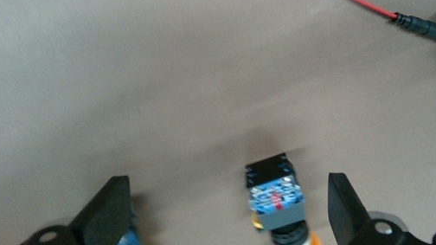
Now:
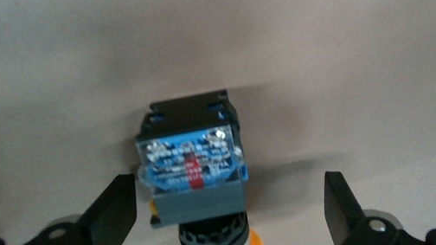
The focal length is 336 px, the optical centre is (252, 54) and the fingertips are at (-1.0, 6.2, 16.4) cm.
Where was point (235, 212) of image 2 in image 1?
[300, 220]
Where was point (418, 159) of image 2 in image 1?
[408, 177]
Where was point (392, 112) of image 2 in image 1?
[384, 152]
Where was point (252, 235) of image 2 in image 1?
[311, 233]
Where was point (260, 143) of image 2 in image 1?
[308, 179]
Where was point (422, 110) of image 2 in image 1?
[403, 147]
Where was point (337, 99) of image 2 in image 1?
[348, 149]
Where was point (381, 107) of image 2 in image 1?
[377, 150]
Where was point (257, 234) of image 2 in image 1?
[314, 233]
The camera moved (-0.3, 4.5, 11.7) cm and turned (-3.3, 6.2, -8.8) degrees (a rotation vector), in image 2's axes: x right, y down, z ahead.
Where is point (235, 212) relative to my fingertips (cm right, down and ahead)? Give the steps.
Match in image 1: (300, 220)
Lens distortion: small
Without the rotation = (300, 220) rotated by (3.3, -6.2, 8.8) degrees = (239, 198)
Disparity in y = 198 - 212 = -14 px
Pixels from centre = 198 - 54 = 144 px
Depth = (focal length · move down - pixels from centre · move ahead) / disparity = (336 · 4.5 - 144 · 11.7) / (-14) = (1512 - 1684.8) / (-14) = -172.8 / (-14) = 12.3 cm
Right of the camera = (x - centre x) · depth / focal length = (235 - 252) · 12.3 / 336 = -0.6 cm
Down from the camera = (y - centre y) · depth / focal length = (212 - 54) · 12.3 / 336 = 5.8 cm
From the fingertips = (right, down, depth) - fingertips = (-0.6, 5.8, 12.3) - (-1.0, 6.2, 16.4) = (0.4, -0.4, -4.1) cm
Between the fingers? maybe
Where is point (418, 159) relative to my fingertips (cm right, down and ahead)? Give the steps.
Match in image 1: (408, 177)
Lens distortion: small
Without the rotation = (408, 177) rotated by (3.3, -6.2, 8.8) degrees = (346, 169)
Disparity in x = 346 - 418 = -72 px
Pixels from centre = 346 - 252 = 94 px
Depth = (focal length · move right - pixels from centre · move ahead) / disparity = (336 · (-0.3) - 94 · 11.7) / (-72) = (-100.8 - 1099.8) / (-72) = -1200.6 / (-72) = 16.7 cm
Right of the camera = (x - centre x) · depth / focal length = (418 - 252) · 16.7 / 336 = 8.3 cm
Down from the camera = (y - centre y) · depth / focal length = (159 - 54) · 16.7 / 336 = 5.2 cm
From the fingertips = (right, down, depth) - fingertips = (8.3, 5.2, 16.7) - (-1.0, 6.2, 16.4) = (9.3, -1.0, 0.3) cm
Between the fingers? no
